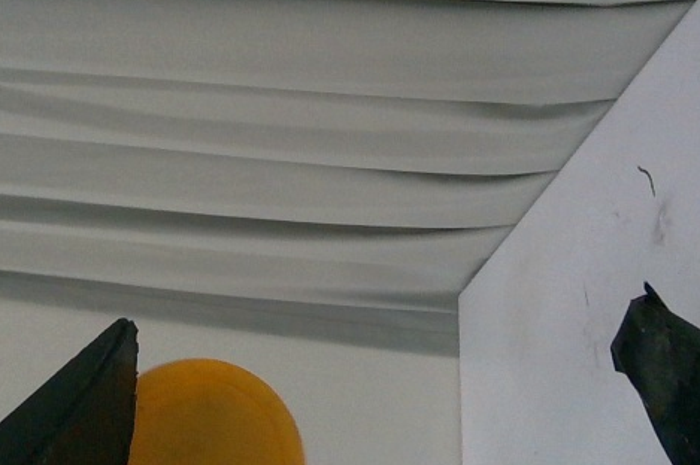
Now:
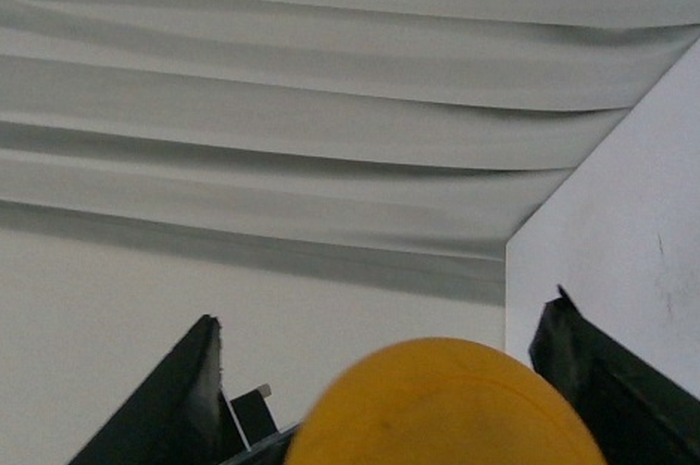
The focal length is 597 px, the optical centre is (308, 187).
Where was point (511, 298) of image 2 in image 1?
[464, 349]
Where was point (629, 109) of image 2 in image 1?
[556, 172]
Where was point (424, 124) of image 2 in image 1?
[373, 188]
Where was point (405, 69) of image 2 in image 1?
[351, 140]
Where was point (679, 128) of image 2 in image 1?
[596, 191]
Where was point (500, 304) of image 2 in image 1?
[456, 355]
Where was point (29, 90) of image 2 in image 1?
[0, 161]
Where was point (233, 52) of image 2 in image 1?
[194, 127]
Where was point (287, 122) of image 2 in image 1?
[246, 188]
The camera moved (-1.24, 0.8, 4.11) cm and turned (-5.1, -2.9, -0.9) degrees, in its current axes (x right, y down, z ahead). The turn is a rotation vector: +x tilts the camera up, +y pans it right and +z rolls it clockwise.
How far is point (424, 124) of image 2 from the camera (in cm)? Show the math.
In image 1: (373, 188)
Lens distortion: small
Corrected for the turn = (373, 188) rotated by (5.1, 2.9, 0.9) degrees = (404, 136)
Parallax in x = 404 - 424 = -20 px
Pixels from centre = 404 - 308 = 96 px
Depth = (focal length * move right - pixels from centre * move ahead) / parallax = (597 * (-1.24) - 96 * 4.11) / (-20) = (-740.28 - 394.56) / (-20) = -1134.84 / (-20) = 56.7 cm
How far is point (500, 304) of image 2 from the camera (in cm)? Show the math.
In image 1: (456, 355)
Lens distortion: small
Corrected for the turn = (456, 355) rotated by (5.1, 2.9, 0.9) degrees = (483, 303)
Parallax in x = 483 - 500 = -17 px
Pixels from centre = 483 - 308 = 175 px
Depth = (focal length * move right - pixels from centre * move ahead) / parallax = (597 * (-1.24) - 175 * 4.11) / (-17) = (-740.28 - 719.25) / (-17) = -1459.53 / (-17) = 85.9 cm
